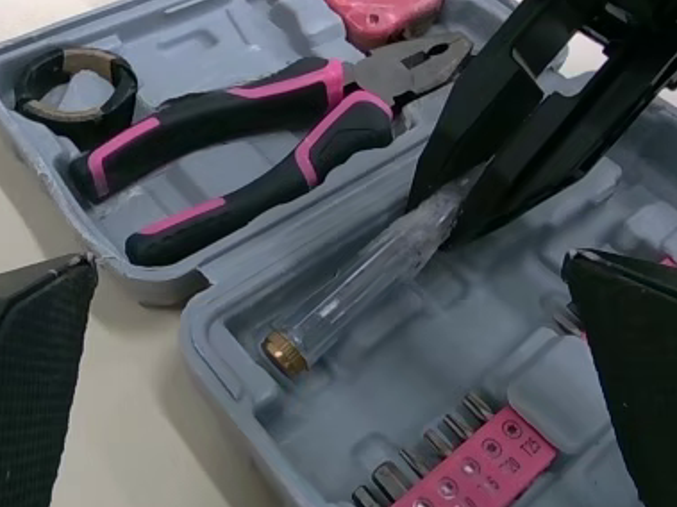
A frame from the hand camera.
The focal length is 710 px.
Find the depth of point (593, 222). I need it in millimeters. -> About 212 millimeters.
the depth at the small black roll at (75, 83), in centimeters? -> 23.3 centimeters.
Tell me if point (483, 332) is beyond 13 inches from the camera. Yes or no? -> no
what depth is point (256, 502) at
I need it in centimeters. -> It's about 16.4 centimeters away.
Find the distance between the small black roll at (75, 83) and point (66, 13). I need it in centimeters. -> Around 5.2 centimeters, point to point.
